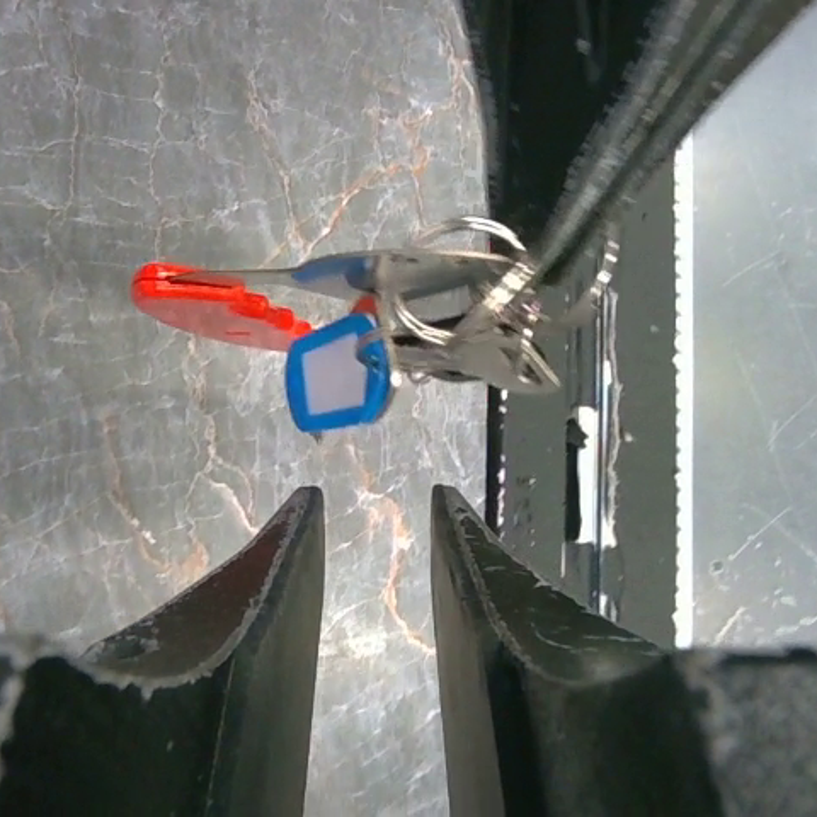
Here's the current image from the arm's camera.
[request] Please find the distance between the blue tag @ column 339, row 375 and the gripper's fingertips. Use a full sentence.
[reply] The blue tag @ column 339, row 375 is located 0.027 metres from the end effector's fingertips.
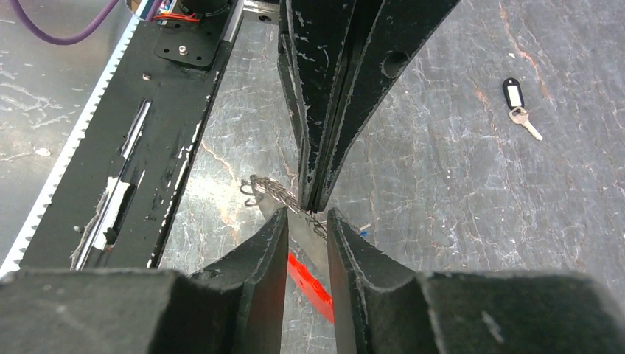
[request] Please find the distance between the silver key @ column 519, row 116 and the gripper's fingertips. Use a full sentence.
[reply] The silver key @ column 519, row 116 is located 0.398 metres from the end effector's fingertips.
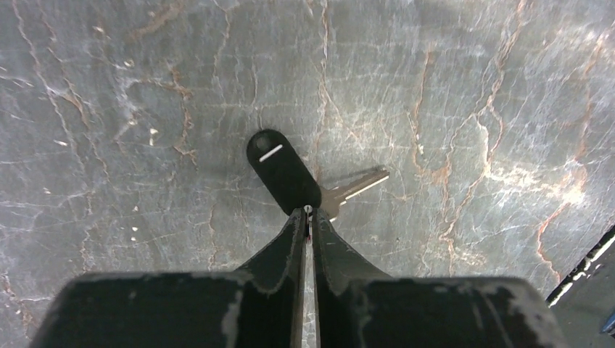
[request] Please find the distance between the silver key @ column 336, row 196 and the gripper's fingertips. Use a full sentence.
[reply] The silver key @ column 336, row 196 is located 0.030 metres from the end effector's fingertips.
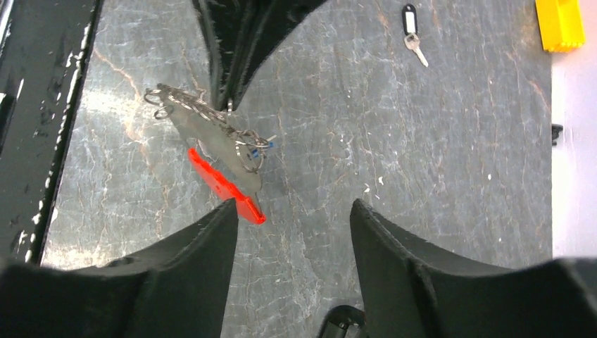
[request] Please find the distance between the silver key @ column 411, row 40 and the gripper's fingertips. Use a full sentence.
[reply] The silver key @ column 411, row 40 is located 0.398 metres from the end effector's fingertips.
